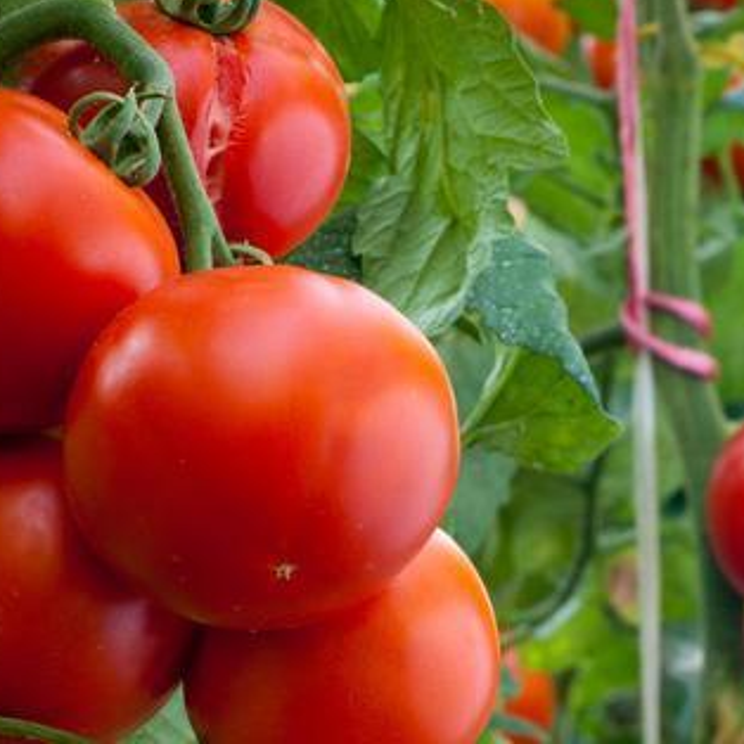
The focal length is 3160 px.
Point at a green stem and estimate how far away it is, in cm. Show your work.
Pixel: (129, 65)
Opposite edges: (36, 3), (228, 252)
Span in pixels = √((228 - 36)² + (252 - 3)²) = 314 px
Physical span ≈ 6.0 cm
Distance from the camera = focal length · physical span / span in pixels = 3160 · 6.0 / 314 = 60.4 cm
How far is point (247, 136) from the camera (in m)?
0.640
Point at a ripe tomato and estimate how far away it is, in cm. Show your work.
Pixel: (261, 446)
Opposite edges: (67, 460), (456, 432)
Span in pixels = √((456 - 67)² + (460 - 432)²) = 390 px
Physical span ≈ 7.0 cm
Distance from the camera = focal length · physical span / span in pixels = 3160 · 7.0 / 390 = 56.7 cm
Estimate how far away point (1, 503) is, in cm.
59.0
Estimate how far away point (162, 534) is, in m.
0.566
